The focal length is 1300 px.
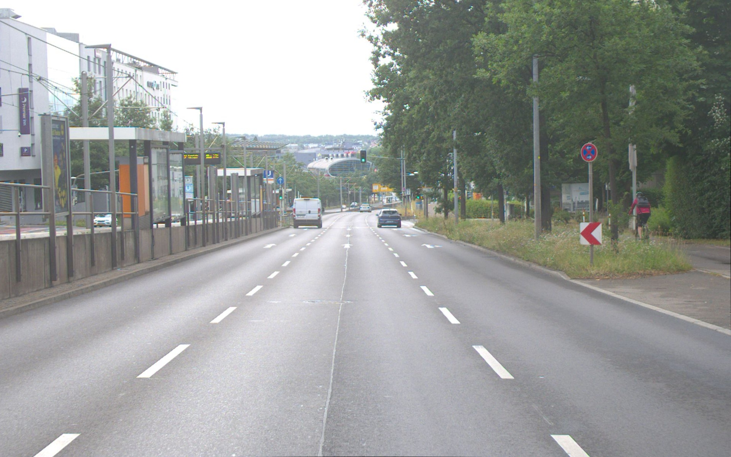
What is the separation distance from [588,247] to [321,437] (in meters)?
23.4

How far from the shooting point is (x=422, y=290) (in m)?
25.2

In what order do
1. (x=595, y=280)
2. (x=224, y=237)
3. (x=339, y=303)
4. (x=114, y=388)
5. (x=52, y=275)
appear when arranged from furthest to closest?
(x=224, y=237) > (x=595, y=280) > (x=52, y=275) > (x=339, y=303) > (x=114, y=388)

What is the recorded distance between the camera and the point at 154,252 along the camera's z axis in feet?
112

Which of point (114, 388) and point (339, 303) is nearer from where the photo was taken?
point (114, 388)

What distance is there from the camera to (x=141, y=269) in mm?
30242

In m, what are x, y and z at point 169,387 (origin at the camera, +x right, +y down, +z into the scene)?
(-1.68, 1.41, 11.33)

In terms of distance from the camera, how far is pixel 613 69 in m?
30.9

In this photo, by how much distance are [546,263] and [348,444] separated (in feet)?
83.2

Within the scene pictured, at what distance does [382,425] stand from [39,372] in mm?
4283

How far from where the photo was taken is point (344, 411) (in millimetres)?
9933

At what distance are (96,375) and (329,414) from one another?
3.13 meters

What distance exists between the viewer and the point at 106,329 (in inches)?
655

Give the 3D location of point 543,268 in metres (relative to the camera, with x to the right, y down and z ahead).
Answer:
(4.57, 1.12, 33.10)

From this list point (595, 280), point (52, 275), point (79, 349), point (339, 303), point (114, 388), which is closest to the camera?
point (114, 388)

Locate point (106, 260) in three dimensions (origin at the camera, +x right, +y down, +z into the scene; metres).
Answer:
(-5.46, 0.78, 27.77)

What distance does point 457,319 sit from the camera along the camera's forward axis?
1844 centimetres

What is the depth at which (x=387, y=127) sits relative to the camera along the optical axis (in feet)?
242

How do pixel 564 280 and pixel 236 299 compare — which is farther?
pixel 564 280

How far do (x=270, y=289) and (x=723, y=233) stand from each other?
2461 cm

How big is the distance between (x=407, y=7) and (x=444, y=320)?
22271 mm

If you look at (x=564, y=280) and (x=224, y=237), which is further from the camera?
(x=224, y=237)

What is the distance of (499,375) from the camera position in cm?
1223
